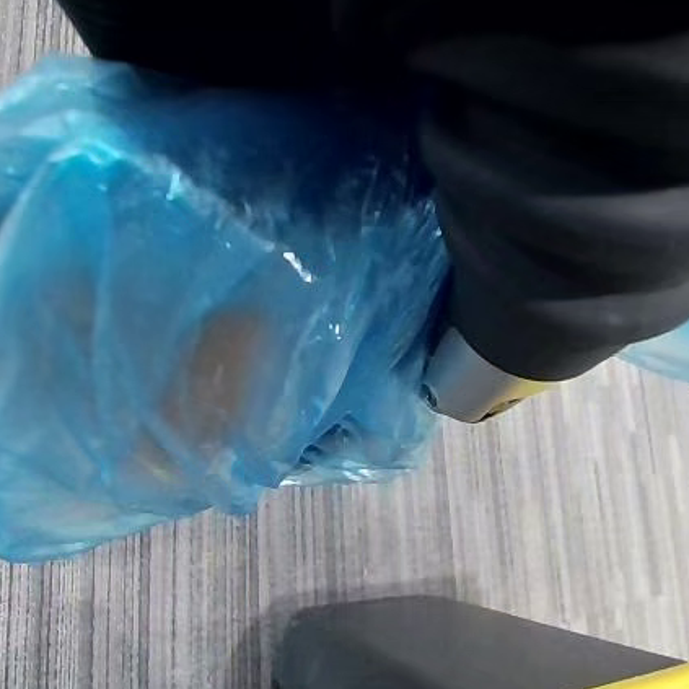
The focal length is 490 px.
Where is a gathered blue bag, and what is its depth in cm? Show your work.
Position in the image: (186, 277)
Edges: (122, 65), (227, 510)
Apparent span = sqrt((227 - 122)**2 + (510 - 65)**2) = 457 px
True span ~ 8.6 cm
Depth = focal length * true span / apparent span = 490 * 8.6 / 457 = 9.2 cm
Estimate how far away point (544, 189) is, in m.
0.056
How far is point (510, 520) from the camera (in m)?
0.830
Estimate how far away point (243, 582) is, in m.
0.608
